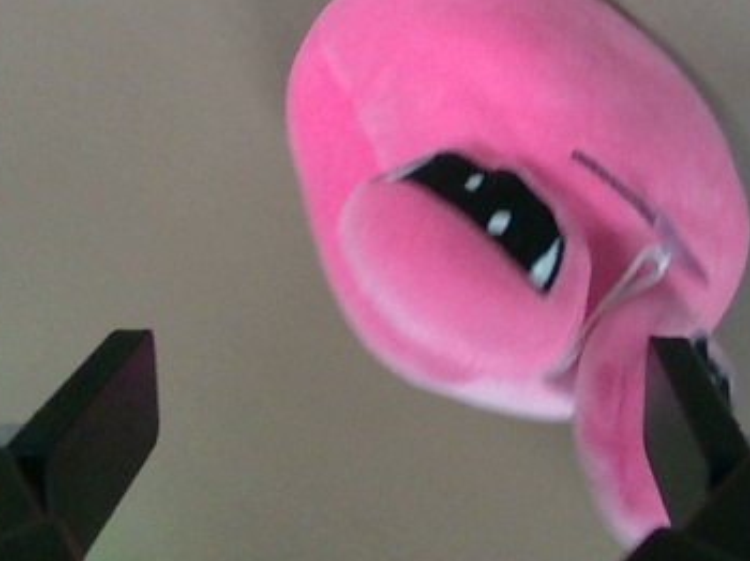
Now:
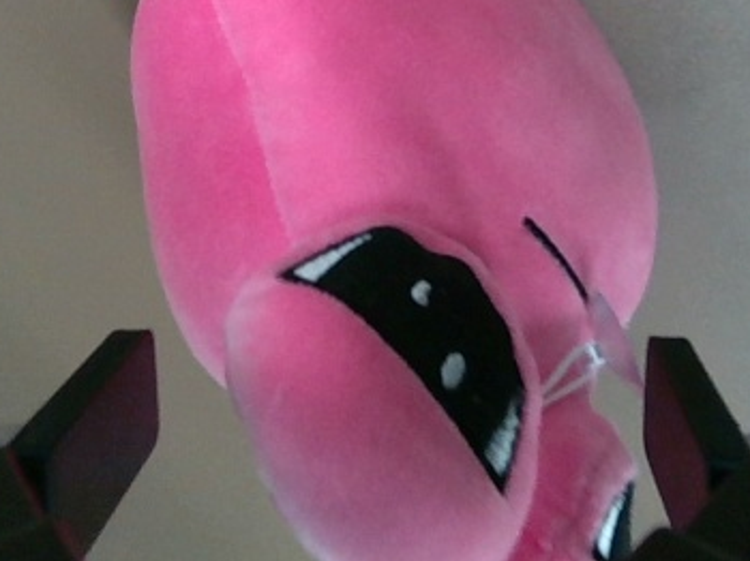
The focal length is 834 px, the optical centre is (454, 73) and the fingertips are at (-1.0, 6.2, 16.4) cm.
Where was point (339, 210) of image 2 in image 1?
[419, 152]
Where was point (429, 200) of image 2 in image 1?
[487, 140]
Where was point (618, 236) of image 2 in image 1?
[674, 169]
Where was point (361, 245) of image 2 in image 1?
[429, 160]
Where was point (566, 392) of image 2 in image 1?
[639, 288]
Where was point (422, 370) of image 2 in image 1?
[471, 218]
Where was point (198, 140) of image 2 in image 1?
[332, 157]
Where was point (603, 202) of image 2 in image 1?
[651, 141]
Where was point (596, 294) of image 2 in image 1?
[657, 212]
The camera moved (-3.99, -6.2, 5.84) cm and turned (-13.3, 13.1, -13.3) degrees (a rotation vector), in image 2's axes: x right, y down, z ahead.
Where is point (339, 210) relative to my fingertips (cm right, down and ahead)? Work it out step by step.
Same point in image 1: (419, 152)
Lens distortion: small
Corrected for the turn = (419, 152) rotated by (13.3, -13.1, 13.3) degrees = (227, -76)
Shift in y = -76 - 210 = -286 px
Pixels from centre = -76 - 73 = -149 px
Depth = (focal length × move down - pixels from centre × move ahead) / shift = (834 × (-6.2) - (-149) × 5.84) / (-286) = (-5170.8 - (-870.16)) / (-286) = -4300.64 / (-286) = 15.0 cm
Right of the camera = (x - centre x) × depth / focal length = (339 - 454) × 15.0 / 834 = -2.1 cm
Down from the camera = (y - centre y) × depth / focal length = (210 - 73) × 15.0 / 834 = 2.5 cm
Offset = (right, down, depth) - fingertips = (-2.1, 2.5, 15.0) - (-1.0, 6.2, 16.4) = (-1.1, -3.7, -1.4) cm
Would the fingertips close on that exact spot? no
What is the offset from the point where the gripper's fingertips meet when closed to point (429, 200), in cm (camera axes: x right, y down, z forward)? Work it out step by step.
Same point in image 1: (487, 140)
Lens distortion: small
Corrected for the turn = (487, 140) rotated by (13.3, -13.1, 13.3) degrees = (301, -71)
Shift in y = -71 - 200 = -271 px
Pixels from centre = -71 - 73 = -144 px
Depth = (focal length × move down - pixels from centre × move ahead) / shift = (834 × (-6.2) - (-144) × 5.84) / (-271) = (-5170.8 - (-840.96)) / (-271) = -4329.84 / (-271) = 16.0 cm
Right of the camera = (x - centre x) × depth / focal length = (429 - 454) × 16.0 / 834 = -0.5 cm
Down from the camera = (y - centre y) × depth / focal length = (200 - 73) × 16.0 / 834 = 2.4 cm
Offset = (right, down, depth) - fingertips = (-0.5, 2.4, 16.0) - (-1.0, 6.2, 16.4) = (0.5, -3.8, -0.4) cm
Would the fingertips close on that exact spot? no
